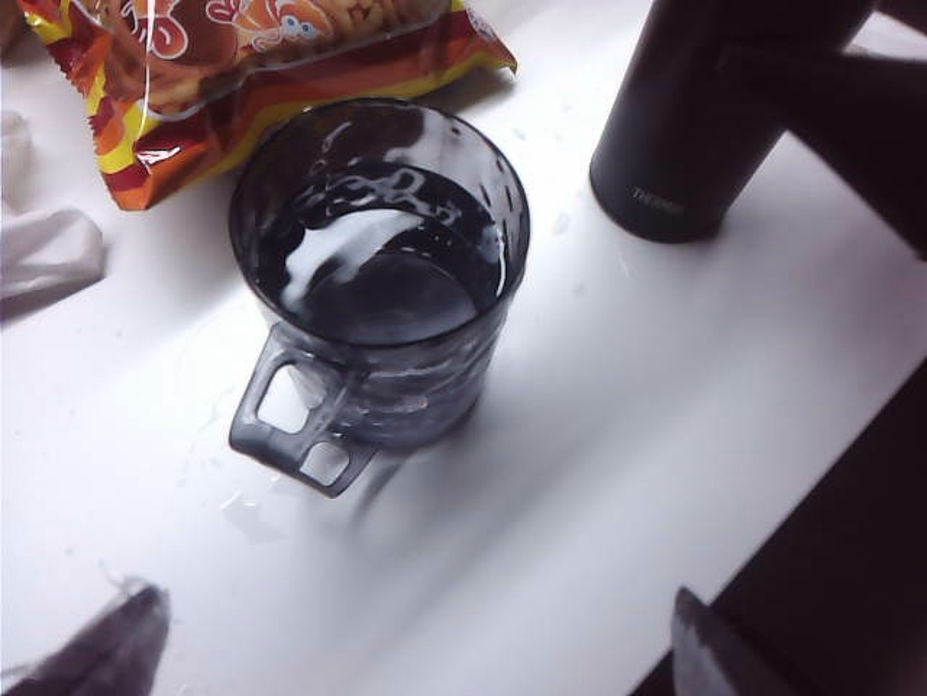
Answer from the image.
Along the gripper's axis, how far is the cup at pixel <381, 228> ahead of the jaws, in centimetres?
about 13.4 cm

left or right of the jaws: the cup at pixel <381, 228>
left

